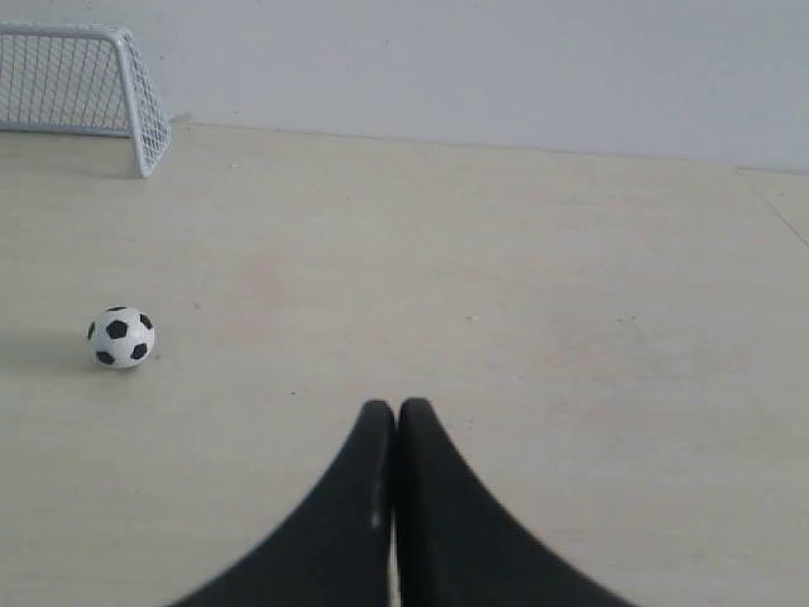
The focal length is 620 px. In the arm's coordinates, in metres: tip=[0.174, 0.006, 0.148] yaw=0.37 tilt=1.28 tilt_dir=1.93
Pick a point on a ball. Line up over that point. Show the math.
Ball: pixel (121, 337)
Going straight down, the gripper lands: below the image
Offset right in the image ≈ -0.148 m
Offset up in the image ≈ 0.184 m
Image right, in the arm's axes = (cos(yaw), sin(yaw)) = (cos(0.37), sin(0.37)) = (0.932, 0.362)
Image up, in the arm's axes = (-sin(yaw), cos(yaw)) = (-0.362, 0.932)
Move = offset right × image right + offset up × image up = -0.148 × (0.932, 0.362) + 0.184 × (-0.362, 0.932) = (-0.205, 0.118) m
New position = tip + move = (0.174, 0.006) + (-0.205, 0.118) = (-0.031, 0.124) m
Distance to move = √((-0.205)² + 0.118²) = 0.237 m
Lined up to begin with (within 0.02 m)? 0.237 ≥ 0.02, so no
